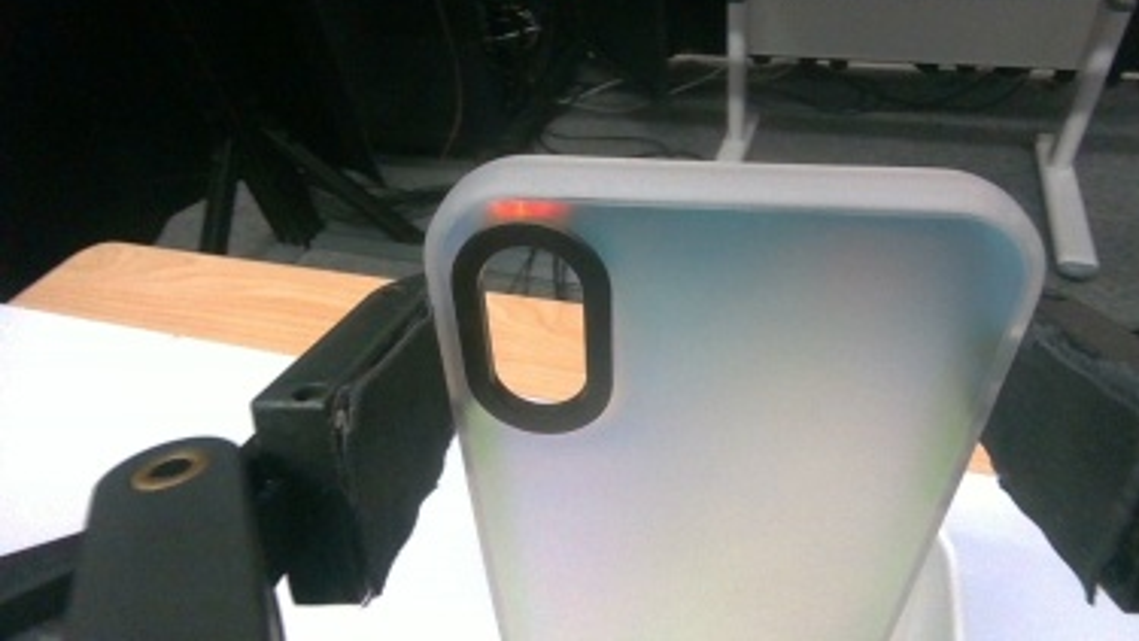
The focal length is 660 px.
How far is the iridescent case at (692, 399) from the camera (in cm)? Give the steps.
Real span ≈ 6.6 cm
Edges: (454, 399), (991, 399)
Span in the image = 991 − 454 = 537 px
Depth = focal length × real span ÷ span in the image = 660 × 6.6 ÷ 537 = 8.1 cm
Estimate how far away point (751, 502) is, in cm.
9.0
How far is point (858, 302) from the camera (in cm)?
7.4
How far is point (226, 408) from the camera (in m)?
0.388
